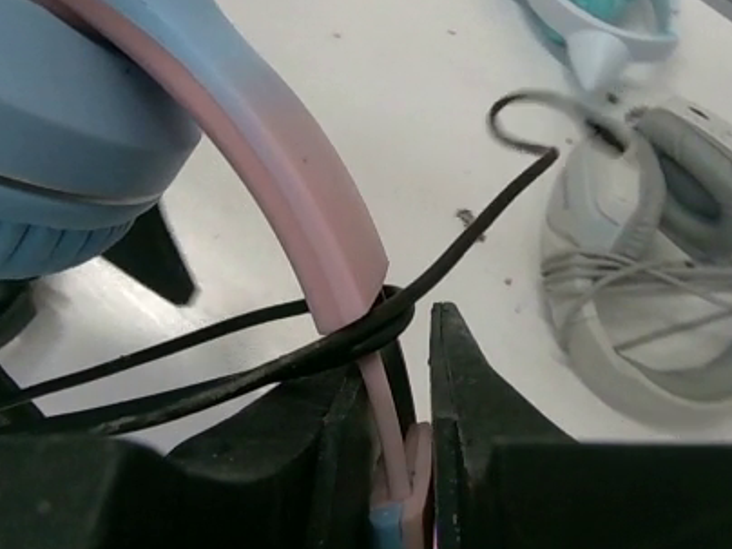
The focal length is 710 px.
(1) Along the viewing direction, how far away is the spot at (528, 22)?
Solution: 573 millimeters.
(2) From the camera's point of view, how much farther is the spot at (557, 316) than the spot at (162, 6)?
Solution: 372 millimeters.
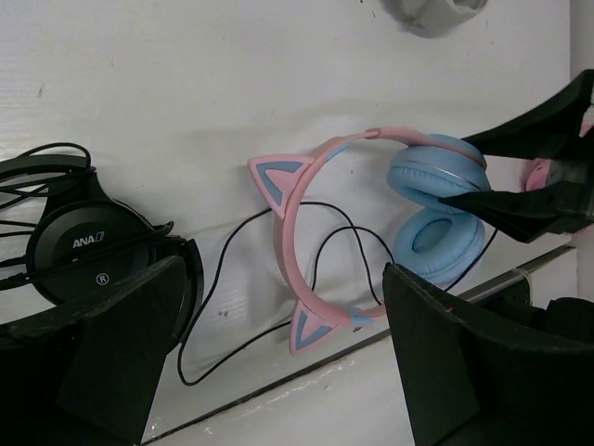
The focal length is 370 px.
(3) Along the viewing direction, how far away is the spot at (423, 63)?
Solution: 441 millimeters.
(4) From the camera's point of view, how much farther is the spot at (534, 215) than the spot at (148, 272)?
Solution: 118 millimeters.
